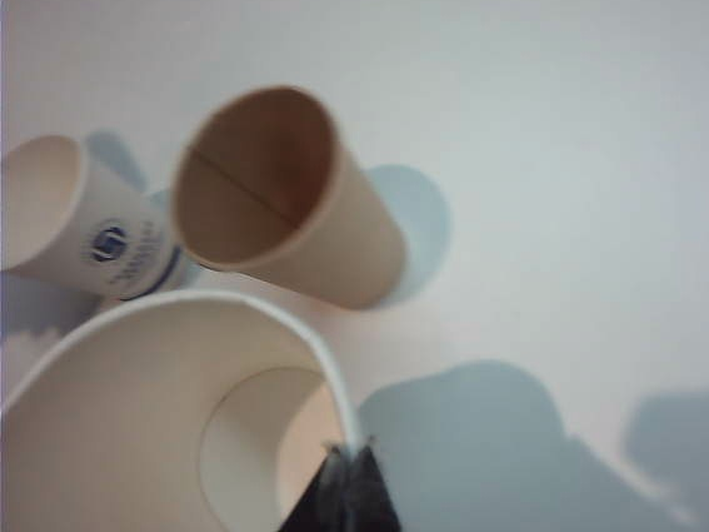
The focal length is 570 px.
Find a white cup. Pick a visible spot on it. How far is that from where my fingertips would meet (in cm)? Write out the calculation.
Where the fingertips would meet: pixel (354, 451), depth ≈ 9.6 cm
White cup: pixel (81, 230), depth ≈ 25.4 cm
Ahead = object depth − fingertip depth = 25.4 − 9.6 = 15.8 cm
Right of the fingertips ≈ -13.6 cm
Down from the fingertips ≈ -3.7 cm
Total distance = √(ahead² + right² + down²) = √(15.8² + (-13.6)² + (-3.7)²) = 21.2 cm
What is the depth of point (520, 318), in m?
0.25
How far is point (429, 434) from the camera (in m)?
0.24
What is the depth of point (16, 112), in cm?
45.5
